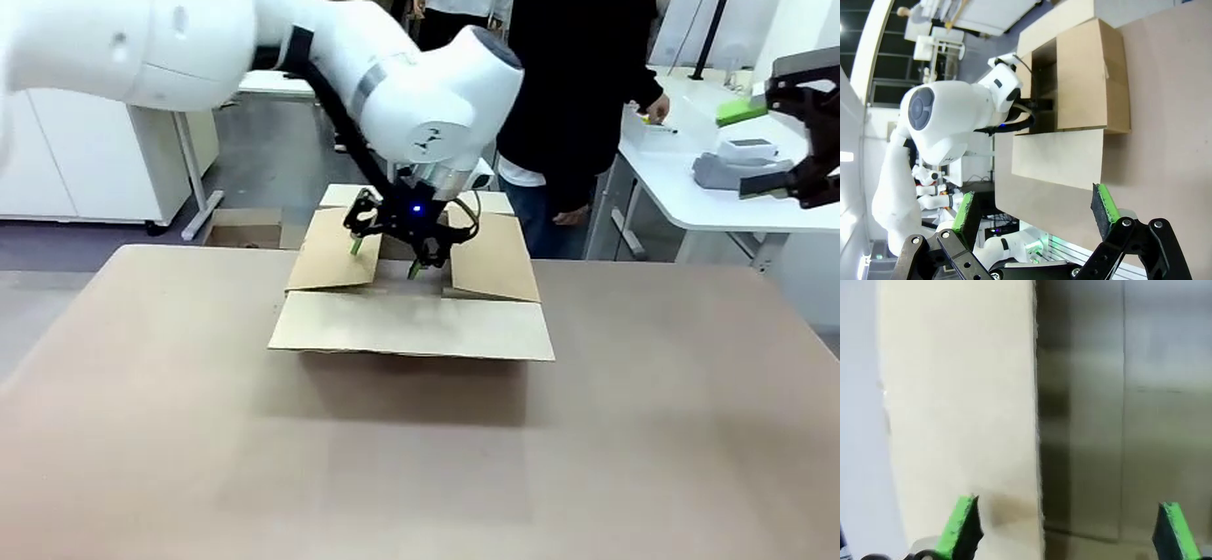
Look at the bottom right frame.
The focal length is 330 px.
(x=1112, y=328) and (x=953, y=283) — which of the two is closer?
(x=953, y=283)

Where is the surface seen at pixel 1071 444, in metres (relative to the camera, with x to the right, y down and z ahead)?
(0.035, 0.018, 0.250)

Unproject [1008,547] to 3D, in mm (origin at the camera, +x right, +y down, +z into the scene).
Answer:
(-10, 64, 157)

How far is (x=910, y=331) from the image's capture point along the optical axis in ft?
0.551

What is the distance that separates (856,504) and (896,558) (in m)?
0.107

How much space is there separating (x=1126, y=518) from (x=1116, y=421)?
78 mm

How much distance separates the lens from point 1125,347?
0.214 m

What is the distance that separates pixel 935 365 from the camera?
0.161 meters

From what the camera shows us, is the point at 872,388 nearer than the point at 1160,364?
No

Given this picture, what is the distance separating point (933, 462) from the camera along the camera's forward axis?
0.587 ft

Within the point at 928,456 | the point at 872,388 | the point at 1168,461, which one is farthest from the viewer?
the point at 872,388

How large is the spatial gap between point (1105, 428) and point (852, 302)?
1.142ft

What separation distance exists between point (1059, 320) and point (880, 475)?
31.1 cm

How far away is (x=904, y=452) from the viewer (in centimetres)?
19.7

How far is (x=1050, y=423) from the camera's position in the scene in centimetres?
25.5

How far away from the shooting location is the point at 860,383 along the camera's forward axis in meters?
0.384

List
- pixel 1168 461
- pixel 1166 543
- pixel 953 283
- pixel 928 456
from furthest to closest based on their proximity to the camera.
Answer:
pixel 1168 461
pixel 928 456
pixel 953 283
pixel 1166 543

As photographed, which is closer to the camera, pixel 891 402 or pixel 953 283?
pixel 953 283

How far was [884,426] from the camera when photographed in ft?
1.231

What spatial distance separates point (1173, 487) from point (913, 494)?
180 millimetres

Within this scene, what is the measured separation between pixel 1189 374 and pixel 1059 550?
183mm

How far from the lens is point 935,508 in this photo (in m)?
0.189

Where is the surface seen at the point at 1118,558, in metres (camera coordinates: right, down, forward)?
(0.076, 0.115, 0.249)
